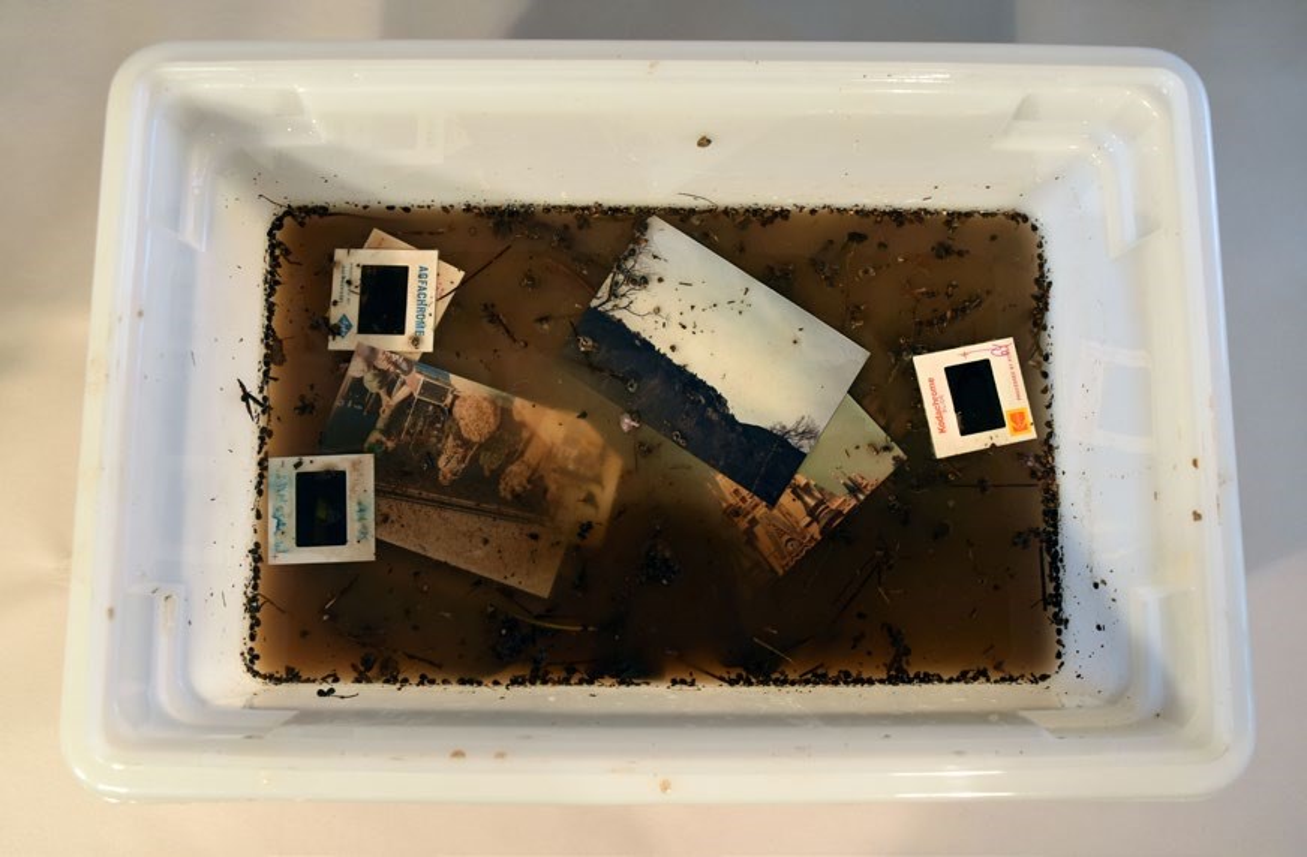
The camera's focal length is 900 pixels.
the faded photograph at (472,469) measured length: 14.5 centimeters
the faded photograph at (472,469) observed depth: 44.1 centimeters
